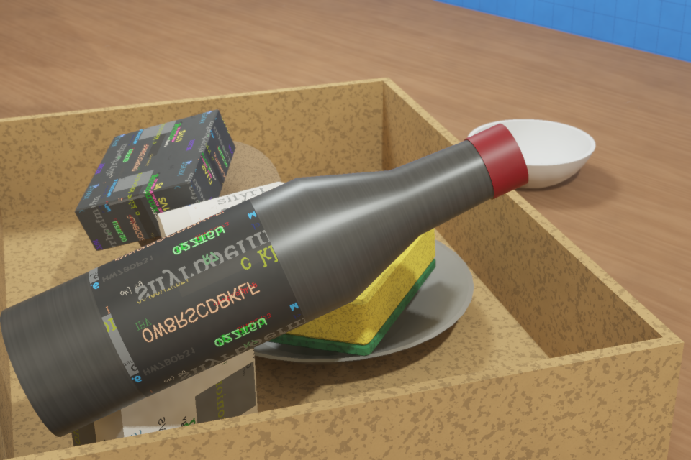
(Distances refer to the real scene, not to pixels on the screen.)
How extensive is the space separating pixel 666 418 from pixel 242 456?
19.8 centimetres

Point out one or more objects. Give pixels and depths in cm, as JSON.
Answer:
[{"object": "bottle", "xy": [237, 279], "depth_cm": 44.3}]

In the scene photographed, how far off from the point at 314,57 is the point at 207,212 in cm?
58.9

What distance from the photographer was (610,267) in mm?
702

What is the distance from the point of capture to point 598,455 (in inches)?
19.37

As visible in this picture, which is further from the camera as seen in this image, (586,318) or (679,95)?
(679,95)

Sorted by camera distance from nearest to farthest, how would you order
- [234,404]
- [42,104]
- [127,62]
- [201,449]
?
[201,449] < [234,404] < [42,104] < [127,62]

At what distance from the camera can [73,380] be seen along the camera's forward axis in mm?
438

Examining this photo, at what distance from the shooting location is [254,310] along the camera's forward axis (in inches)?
17.60

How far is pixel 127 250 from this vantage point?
72.5 centimetres

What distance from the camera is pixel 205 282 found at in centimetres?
44.2

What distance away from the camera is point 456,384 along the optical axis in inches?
17.73

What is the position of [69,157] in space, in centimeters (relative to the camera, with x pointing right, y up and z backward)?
(-19.6, 5.2, -76.8)

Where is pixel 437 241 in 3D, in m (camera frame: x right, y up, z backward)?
(0.057, -0.007, -0.677)

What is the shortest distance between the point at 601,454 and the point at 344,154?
0.393m

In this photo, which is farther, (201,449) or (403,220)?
(403,220)

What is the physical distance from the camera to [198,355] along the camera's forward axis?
450 mm

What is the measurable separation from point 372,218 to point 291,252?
38 millimetres
